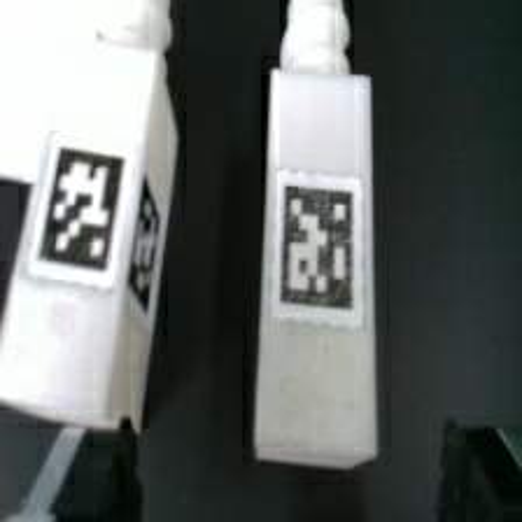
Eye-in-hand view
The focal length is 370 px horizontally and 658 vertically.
width (the black-and-white marker tag located at (x=318, y=264)): 2.3 cm.
depth reading for the black-and-white marker tag located at (x=318, y=264): 9.8 cm.
